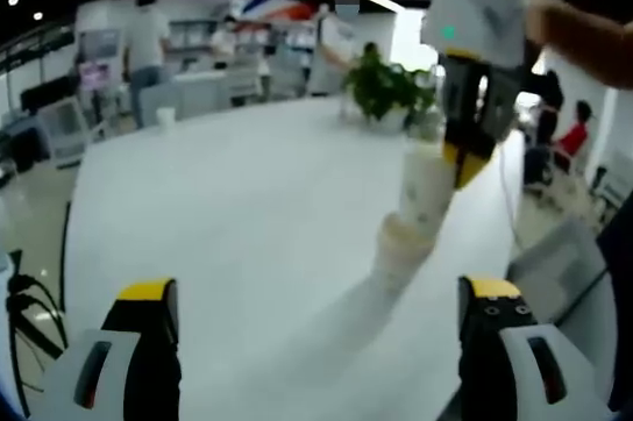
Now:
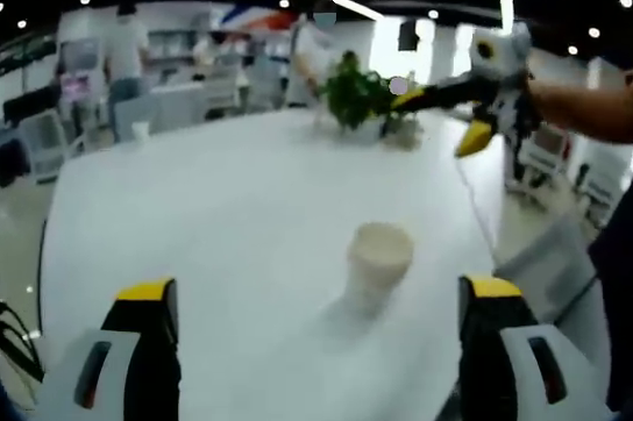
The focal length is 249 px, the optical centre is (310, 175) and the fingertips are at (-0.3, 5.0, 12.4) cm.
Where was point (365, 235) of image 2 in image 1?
[386, 227]
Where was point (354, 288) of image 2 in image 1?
[372, 278]
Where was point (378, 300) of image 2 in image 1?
[392, 294]
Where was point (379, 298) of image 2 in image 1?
[393, 292]
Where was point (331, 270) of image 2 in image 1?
[348, 261]
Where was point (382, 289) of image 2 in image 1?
[397, 282]
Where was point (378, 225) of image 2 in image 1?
[400, 216]
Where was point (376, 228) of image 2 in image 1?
[398, 219]
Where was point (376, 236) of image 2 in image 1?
[396, 228]
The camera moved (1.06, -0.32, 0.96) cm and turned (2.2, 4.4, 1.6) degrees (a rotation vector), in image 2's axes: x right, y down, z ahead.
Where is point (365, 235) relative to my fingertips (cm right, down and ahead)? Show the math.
In image 1: (386, 227)
Lens distortion: small
Corrected for the turn = (386, 227) rotated by (-2.2, -4.4, -1.6) degrees = (368, 234)
Shift in x = 368 − 365 = 3 px, too small to triangulate
Depth by eye ≈ 28.0 cm
Right of the camera ≈ 6.5 cm
Down from the camera ≈ 7.0 cm
Offset = (right, down, depth) − fingertips = (6.5, 7.0, 28.0) − (-0.3, 5.0, 12.4) = (6.8, 2.0, 15.6) cm
Would closing now pinch that exact spot? no
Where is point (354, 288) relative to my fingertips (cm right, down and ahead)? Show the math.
In image 1: (372, 278)
Lens distortion: small
Corrected for the turn = (372, 278) rotated by (-2.2, -4.4, -1.6) degrees = (356, 286)
Shift in x = 356 − 354 = 2 px, too small to triangulate
Depth by eye ≈ 27.7 cm
Right of the camera ≈ 5.3 cm
Down from the camera ≈ 13.8 cm
Offset = (right, down, depth) − fingertips = (5.3, 13.8, 27.7) − (-0.3, 5.0, 12.4) = (5.6, 8.8, 15.3) cm
Would closing now pinch that exact spot? no
